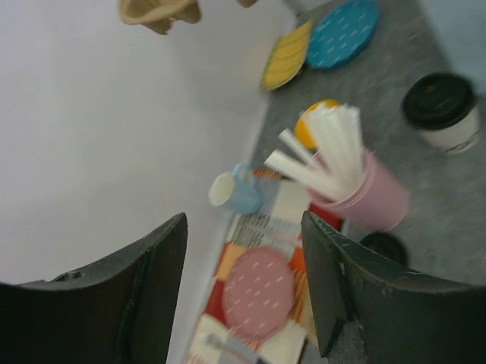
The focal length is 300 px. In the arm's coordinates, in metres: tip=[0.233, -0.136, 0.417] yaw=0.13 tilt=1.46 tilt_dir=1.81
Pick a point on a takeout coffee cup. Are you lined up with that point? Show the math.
Takeout coffee cup: at (439, 106)
Where the gripper would land if lowered vertically: (455, 306)
Offset right in the picture ≈ 0.082 m, after correcting for the viewing angle (in raw pixels, the point is left of the landing spot)
Offset up in the picture ≈ 0.230 m
Picture right, in the arm's axes = (cos(yaw), sin(yaw)) = (cos(0.13), sin(0.13)) = (0.992, 0.130)
Picture up, in the arm's axes = (-sin(yaw), cos(yaw)) = (-0.130, 0.992)
Move = offset right × picture right + offset up × picture up = 0.082 × (0.992, 0.130) + 0.230 × (-0.130, 0.992) = (0.051, 0.239) m
Target = tip + move = (0.233, -0.136) + (0.051, 0.239) = (0.284, 0.103) m
Length of the move = √(0.051² + 0.239²) = 0.244 m
Lined up (within 0.02 m)? 0.244 ≥ 0.02, so no
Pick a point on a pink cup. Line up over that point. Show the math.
Pink cup: at (377, 206)
Where the gripper would land if lowered vertically: (455, 306)
Offset right in the picture ≈ -0.042 m
Offset up in the picture ≈ 0.137 m
Picture right, in the arm's axes = (cos(yaw), sin(yaw)) = (cos(0.13), sin(0.13)) = (0.992, 0.130)
Picture up, in the arm's axes = (-sin(yaw), cos(yaw)) = (-0.130, 0.992)
Move = offset right × picture right + offset up × picture up = -0.042 × (0.992, 0.130) + 0.137 × (-0.130, 0.992) = (-0.059, 0.130) m
Target = tip + move = (0.233, -0.136) + (-0.059, 0.130) = (0.174, -0.006) m
Length of the move = √((-0.059)² + 0.130²) = 0.143 m
Lined up before moving (within 0.02 m)? 0.143 ≥ 0.02, so no
